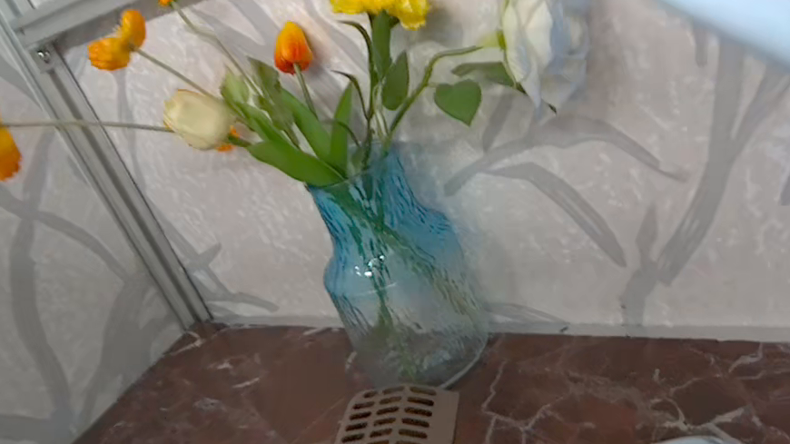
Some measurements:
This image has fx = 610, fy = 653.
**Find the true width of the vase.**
approx. 117 millimetres

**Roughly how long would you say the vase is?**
approx. 189 millimetres

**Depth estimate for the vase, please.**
approx. 518 millimetres

